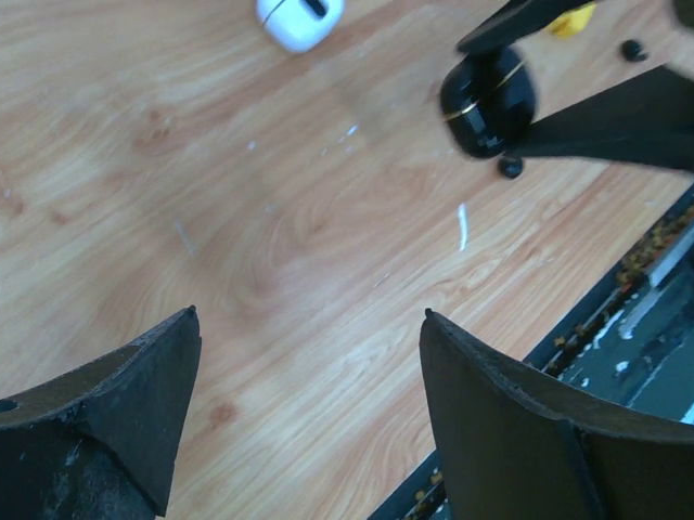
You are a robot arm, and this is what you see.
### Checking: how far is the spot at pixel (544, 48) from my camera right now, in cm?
About 39.6 cm.

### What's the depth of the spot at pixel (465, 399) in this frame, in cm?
Estimated at 10.8 cm.

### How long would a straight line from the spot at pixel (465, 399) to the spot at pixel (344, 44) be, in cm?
approx 27.7 cm

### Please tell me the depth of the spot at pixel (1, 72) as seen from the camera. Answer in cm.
The depth is 23.3 cm.

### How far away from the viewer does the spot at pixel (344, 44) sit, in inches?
Close to 12.5 in.

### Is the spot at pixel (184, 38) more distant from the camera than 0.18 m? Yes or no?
yes

